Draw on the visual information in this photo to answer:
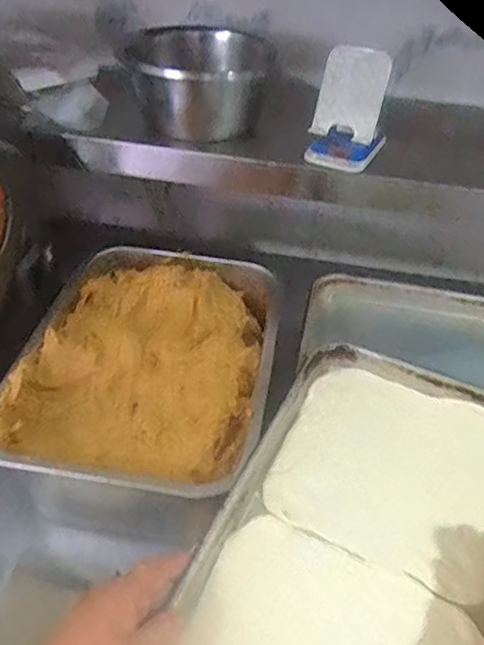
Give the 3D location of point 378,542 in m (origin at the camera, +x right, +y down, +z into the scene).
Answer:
(0.107, 0.172, 0.426)

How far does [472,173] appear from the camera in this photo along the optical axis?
2.441 feet

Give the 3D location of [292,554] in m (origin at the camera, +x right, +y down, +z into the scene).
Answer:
(0.038, 0.177, 0.416)

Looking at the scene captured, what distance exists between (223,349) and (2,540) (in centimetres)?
31.8

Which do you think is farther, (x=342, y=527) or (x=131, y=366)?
(x=131, y=366)

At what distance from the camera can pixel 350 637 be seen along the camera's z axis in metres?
0.38

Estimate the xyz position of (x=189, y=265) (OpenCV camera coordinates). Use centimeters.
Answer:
(-6.9, -7.6, 71.8)

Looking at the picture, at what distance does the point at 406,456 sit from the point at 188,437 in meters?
0.21

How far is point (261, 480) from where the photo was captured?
1.507 feet

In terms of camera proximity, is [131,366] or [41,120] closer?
[131,366]

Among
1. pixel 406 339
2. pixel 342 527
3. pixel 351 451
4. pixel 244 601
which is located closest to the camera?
pixel 244 601

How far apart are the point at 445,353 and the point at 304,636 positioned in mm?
379

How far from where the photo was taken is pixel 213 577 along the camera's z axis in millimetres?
397

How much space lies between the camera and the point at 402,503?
1.481 ft

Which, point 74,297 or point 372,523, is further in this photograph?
point 74,297

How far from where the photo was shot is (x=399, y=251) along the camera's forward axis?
97.8cm

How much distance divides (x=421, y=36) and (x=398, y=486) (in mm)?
641

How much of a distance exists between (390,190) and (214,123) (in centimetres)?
24.7

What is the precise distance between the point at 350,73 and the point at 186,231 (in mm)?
533

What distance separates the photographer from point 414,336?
65.8cm

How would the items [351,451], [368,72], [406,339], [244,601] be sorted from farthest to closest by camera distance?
[406,339], [368,72], [351,451], [244,601]

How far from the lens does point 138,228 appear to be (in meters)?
1.01

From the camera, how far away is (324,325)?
673 mm
